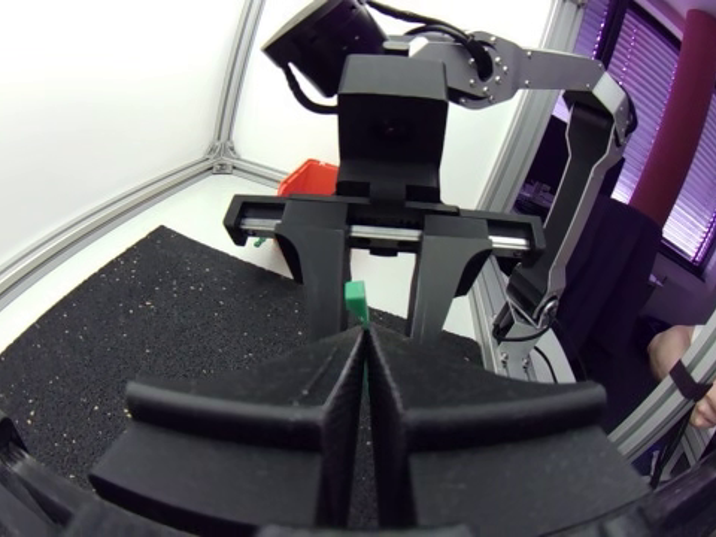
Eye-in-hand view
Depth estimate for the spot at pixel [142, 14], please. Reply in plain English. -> The distance between the lens and the spot at pixel [142, 14] is 360mm.
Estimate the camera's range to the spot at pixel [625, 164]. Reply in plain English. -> From the viewpoint of this photo, the spot at pixel [625, 164] is 2020mm away.
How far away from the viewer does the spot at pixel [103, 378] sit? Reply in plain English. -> In camera coordinates, the spot at pixel [103, 378] has a depth of 275mm.
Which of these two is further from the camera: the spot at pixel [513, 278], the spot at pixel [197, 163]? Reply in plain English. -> Of the two, the spot at pixel [513, 278] and the spot at pixel [197, 163], the farther is the spot at pixel [197, 163].
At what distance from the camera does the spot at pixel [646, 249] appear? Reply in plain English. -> The distance from the camera to the spot at pixel [646, 249] is 838mm.
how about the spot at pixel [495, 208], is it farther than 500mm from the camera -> Yes
